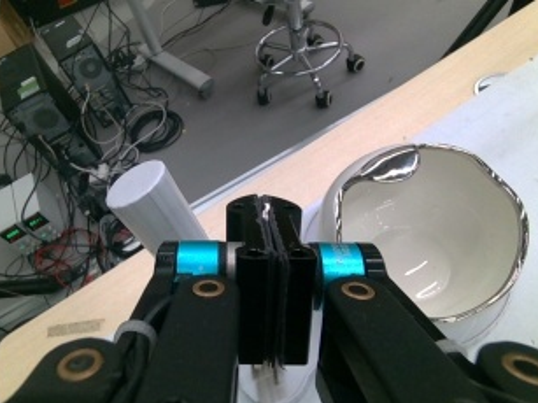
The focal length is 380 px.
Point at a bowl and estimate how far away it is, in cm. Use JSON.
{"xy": [419, 200], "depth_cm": 30.7}
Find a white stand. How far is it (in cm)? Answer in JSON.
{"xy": [190, 74], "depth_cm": 159.8}
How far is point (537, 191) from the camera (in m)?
0.34
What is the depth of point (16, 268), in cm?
136.8
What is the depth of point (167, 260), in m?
0.09
